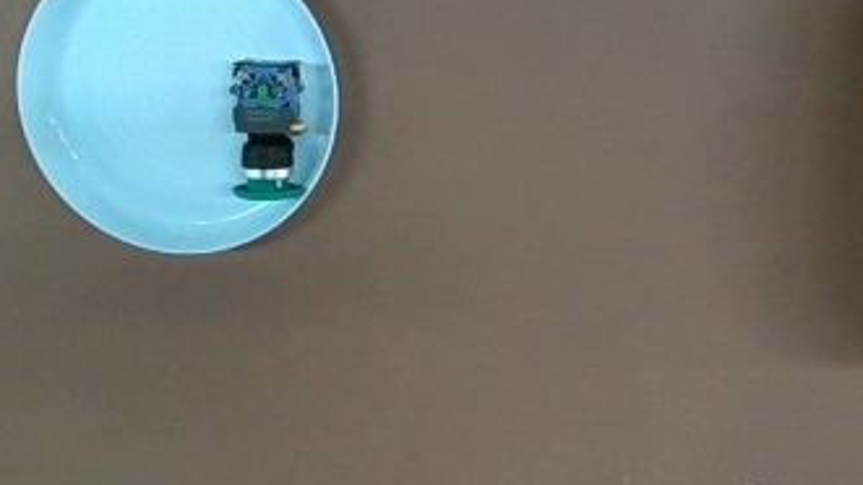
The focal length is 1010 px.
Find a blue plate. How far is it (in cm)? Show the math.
Pixel: (136, 37)
Endpoints: (19, 95), (337, 95)
Apparent size = 337 − 19 = 318 px
Actual size ≈ 18.5 cm
Distance from the camera = focal length × actual size / apparent size = 1010 × 18.5 / 318 = 58.8 cm
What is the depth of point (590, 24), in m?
0.579
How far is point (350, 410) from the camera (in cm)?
62.7
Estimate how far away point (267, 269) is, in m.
0.612
